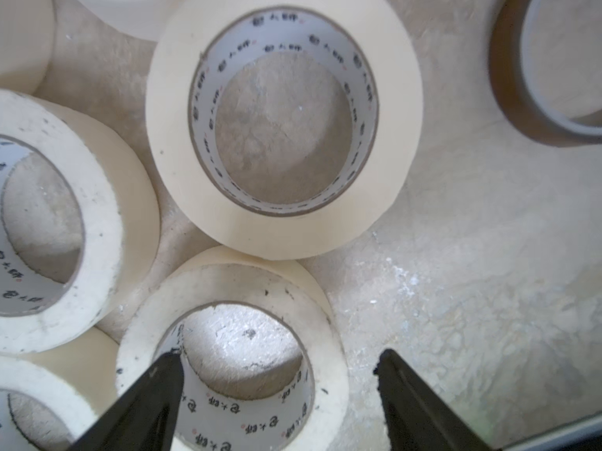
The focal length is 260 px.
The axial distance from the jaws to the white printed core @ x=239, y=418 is 2.7 cm.
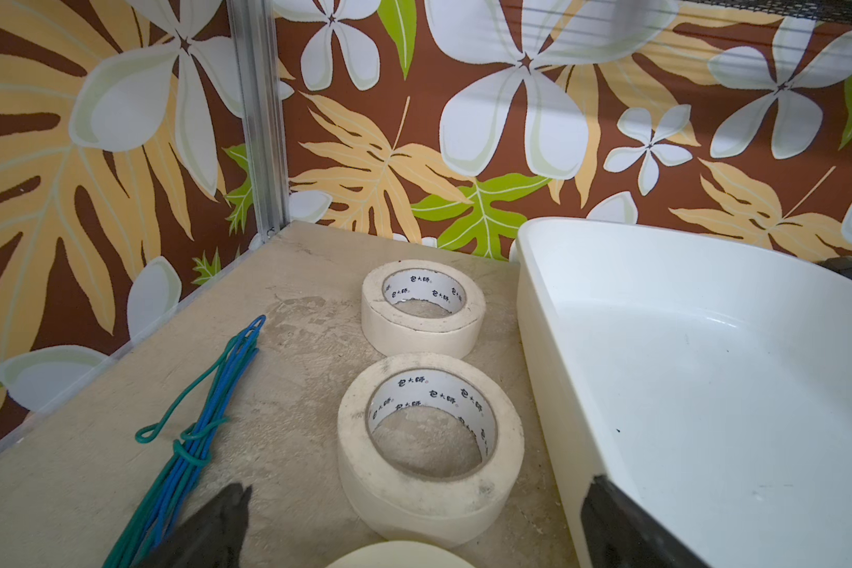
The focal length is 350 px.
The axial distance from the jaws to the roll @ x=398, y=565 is 2.5 cm.
